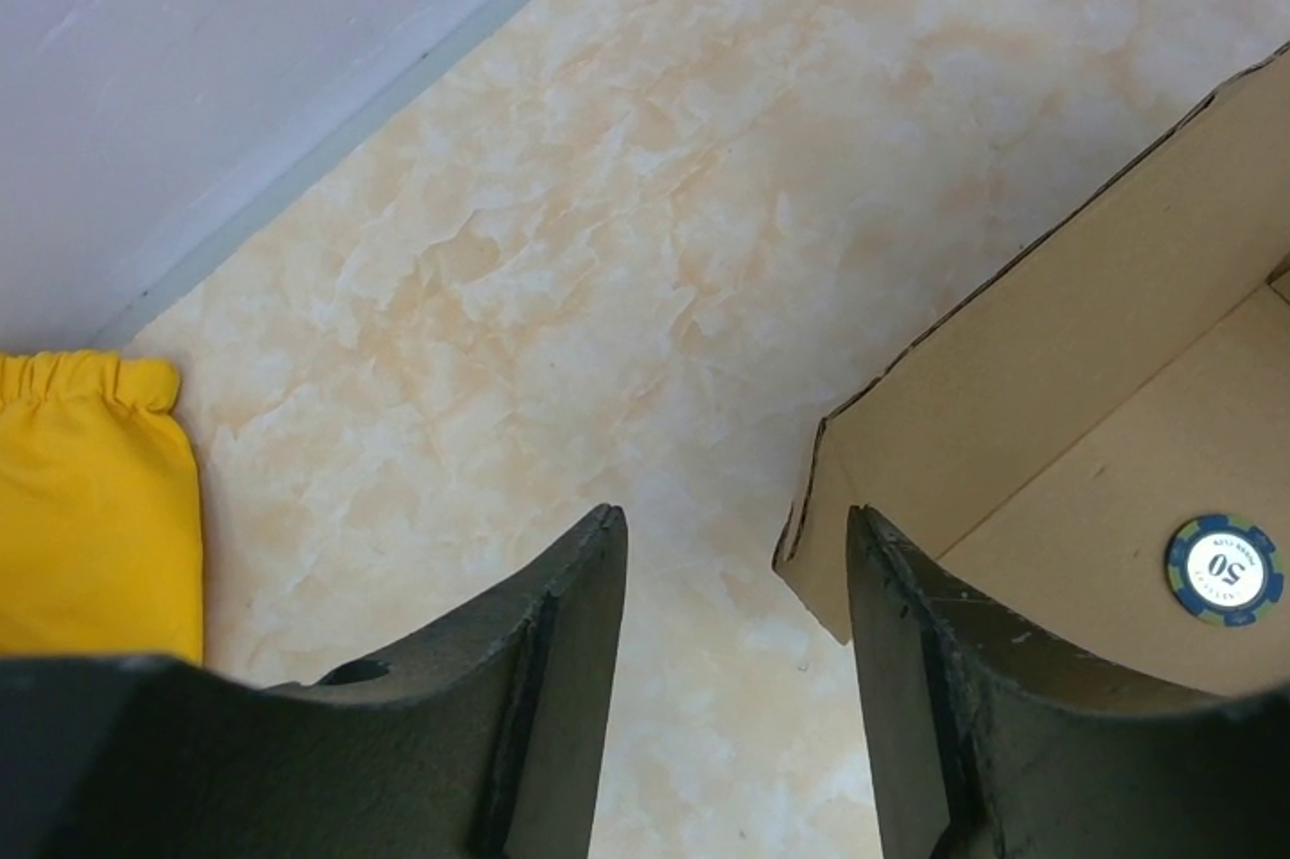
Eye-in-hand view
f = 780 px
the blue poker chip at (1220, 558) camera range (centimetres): 28
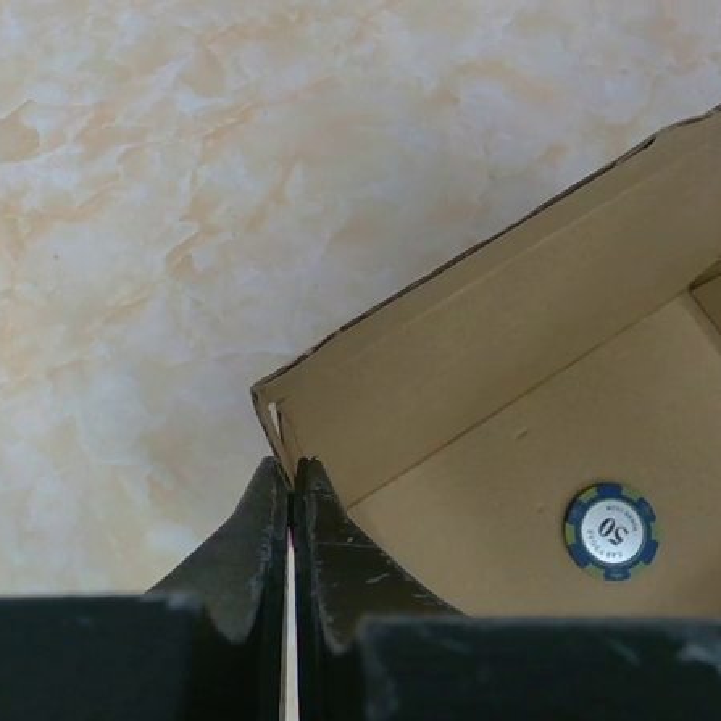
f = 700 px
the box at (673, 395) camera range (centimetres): 30
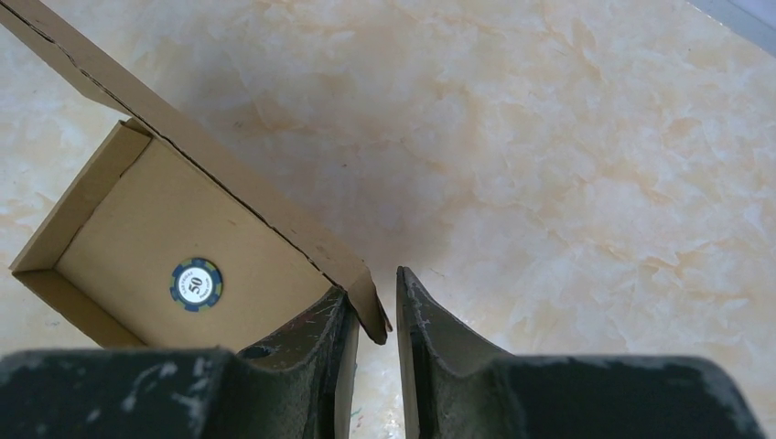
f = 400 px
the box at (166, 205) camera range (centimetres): 30
